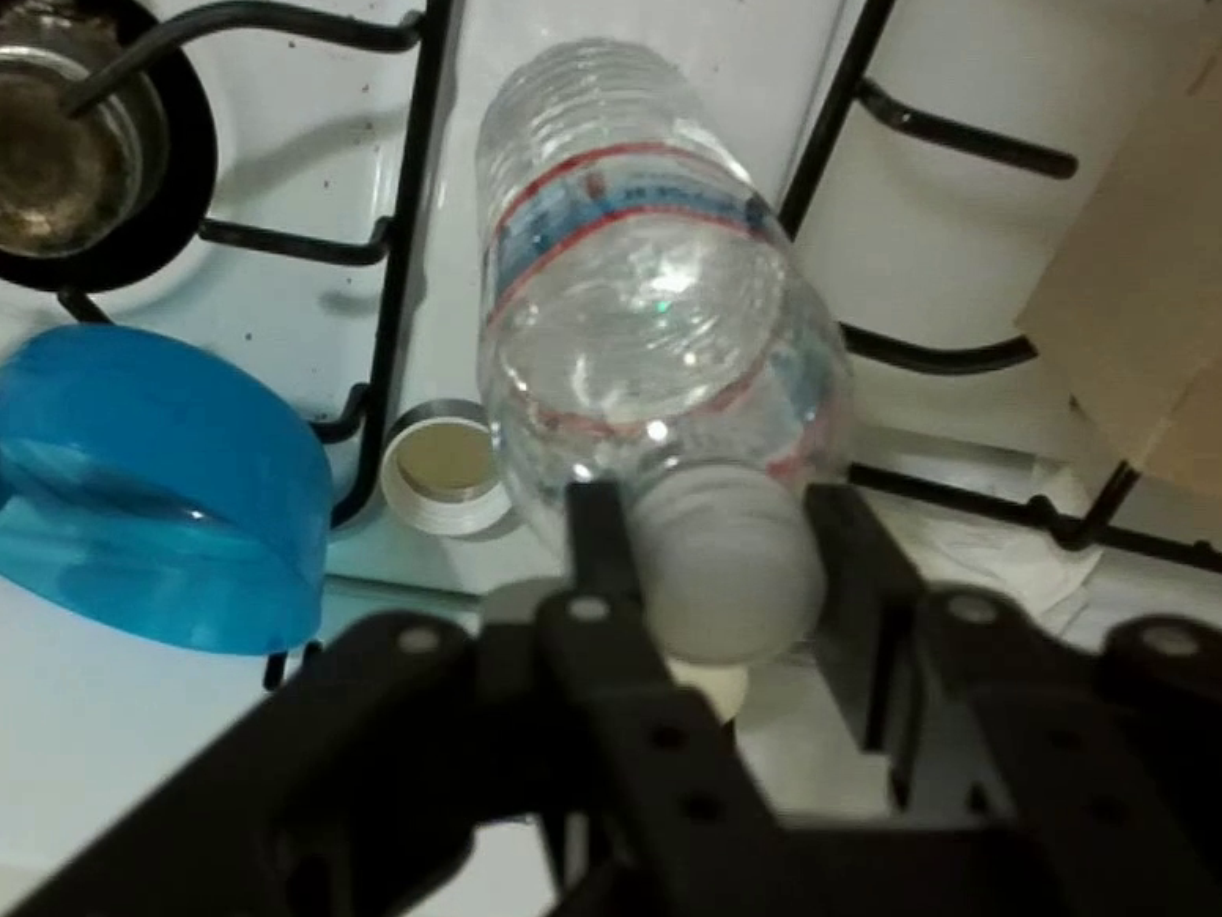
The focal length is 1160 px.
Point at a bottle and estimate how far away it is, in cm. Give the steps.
Location: (666, 374)
Edges: (479, 352), (843, 352)
Size in the image = 843 - 479 = 364 px
Real size ≈ 6.1 cm
Depth = focal length × real size / size in the image = 1160 × 6.1 / 364 = 19.4 cm
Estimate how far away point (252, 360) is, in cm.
38.6
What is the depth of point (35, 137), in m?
0.326
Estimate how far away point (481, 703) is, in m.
0.119
